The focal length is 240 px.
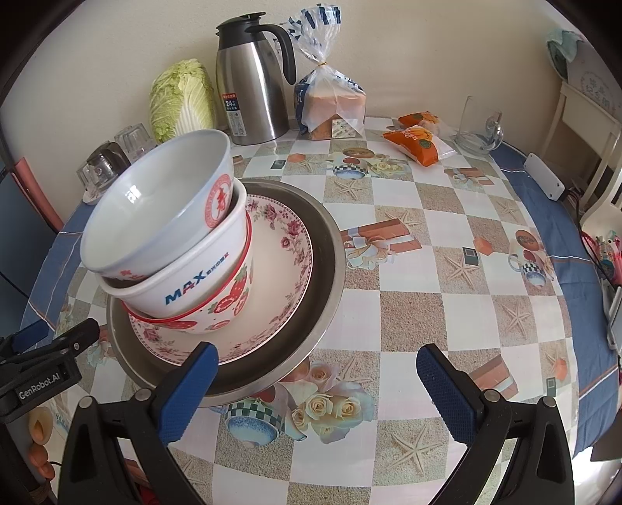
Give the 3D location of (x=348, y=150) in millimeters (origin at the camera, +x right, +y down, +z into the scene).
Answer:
(57, -211, 366)

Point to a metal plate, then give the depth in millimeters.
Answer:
(323, 249), 191 millimeters

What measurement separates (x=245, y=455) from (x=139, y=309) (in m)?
0.145

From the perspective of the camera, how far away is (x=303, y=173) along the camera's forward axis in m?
0.336

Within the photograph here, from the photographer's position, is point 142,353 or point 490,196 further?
point 490,196

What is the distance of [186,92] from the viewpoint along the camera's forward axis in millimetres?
299

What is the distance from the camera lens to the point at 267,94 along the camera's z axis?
33.9 centimetres

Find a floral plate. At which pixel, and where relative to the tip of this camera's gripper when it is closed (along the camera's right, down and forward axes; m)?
[288,268], offset (-0.025, -0.041, 0.079)

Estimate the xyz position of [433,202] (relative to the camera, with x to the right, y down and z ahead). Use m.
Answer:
(0.163, -0.099, 0.291)

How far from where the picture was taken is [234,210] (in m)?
0.117

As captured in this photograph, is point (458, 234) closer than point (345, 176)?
Yes

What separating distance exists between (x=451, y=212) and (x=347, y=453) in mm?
304

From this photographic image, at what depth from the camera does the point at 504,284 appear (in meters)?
0.217

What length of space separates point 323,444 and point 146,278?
0.171 m

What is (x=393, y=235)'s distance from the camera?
0.263m

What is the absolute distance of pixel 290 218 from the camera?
0.711 ft

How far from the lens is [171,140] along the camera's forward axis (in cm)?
13.1

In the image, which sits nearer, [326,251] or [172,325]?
[172,325]

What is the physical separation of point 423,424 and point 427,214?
243 millimetres
